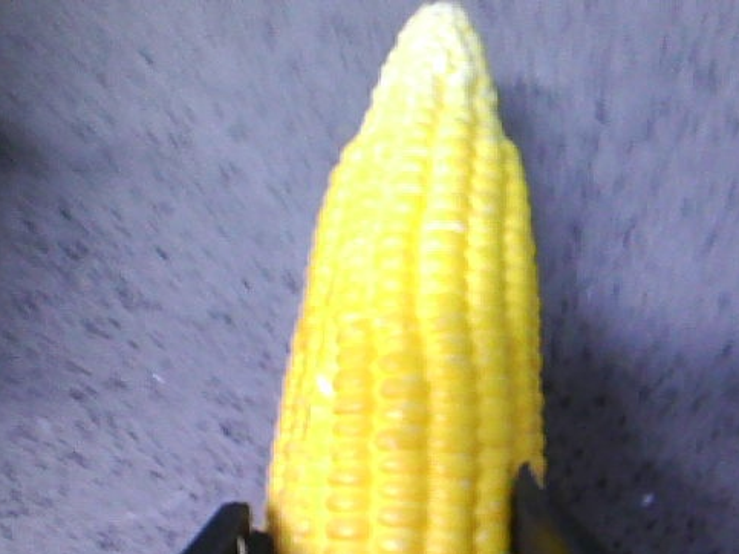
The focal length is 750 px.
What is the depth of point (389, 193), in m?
0.13
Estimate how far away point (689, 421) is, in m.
0.17
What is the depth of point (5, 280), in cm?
21.1
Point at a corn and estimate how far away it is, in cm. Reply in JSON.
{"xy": [416, 430], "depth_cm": 10.2}
